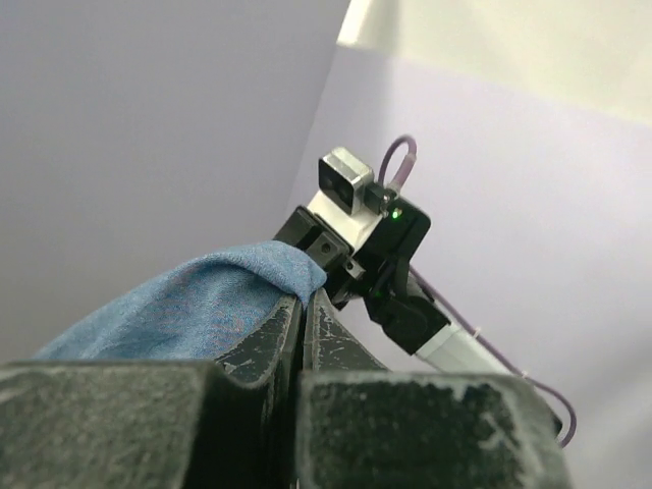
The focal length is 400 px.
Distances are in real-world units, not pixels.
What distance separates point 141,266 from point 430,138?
2.253ft

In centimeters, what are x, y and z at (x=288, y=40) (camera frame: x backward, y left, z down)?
(-89.5, 8.1, -46.7)

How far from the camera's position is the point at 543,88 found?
73.4 centimetres

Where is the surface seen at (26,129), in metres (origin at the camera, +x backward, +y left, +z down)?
(-0.587, 0.444, -0.175)

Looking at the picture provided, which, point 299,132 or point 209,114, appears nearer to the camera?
point 209,114

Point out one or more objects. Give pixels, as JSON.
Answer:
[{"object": "pillowcase", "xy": [204, 306]}]

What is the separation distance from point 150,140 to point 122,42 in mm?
168

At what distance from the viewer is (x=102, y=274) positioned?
79.3 cm

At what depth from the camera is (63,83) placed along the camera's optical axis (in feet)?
1.959

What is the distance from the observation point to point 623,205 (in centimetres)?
63.8

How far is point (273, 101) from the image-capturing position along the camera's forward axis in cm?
92.8

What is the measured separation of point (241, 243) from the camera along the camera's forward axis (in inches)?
41.74

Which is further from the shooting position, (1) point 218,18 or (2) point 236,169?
(2) point 236,169

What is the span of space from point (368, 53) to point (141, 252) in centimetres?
69.7

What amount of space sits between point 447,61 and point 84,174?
0.751 m

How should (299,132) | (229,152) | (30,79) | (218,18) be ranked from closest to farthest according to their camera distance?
(30,79), (218,18), (229,152), (299,132)

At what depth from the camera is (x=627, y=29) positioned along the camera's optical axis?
665 millimetres

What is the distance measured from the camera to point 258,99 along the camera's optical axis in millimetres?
892
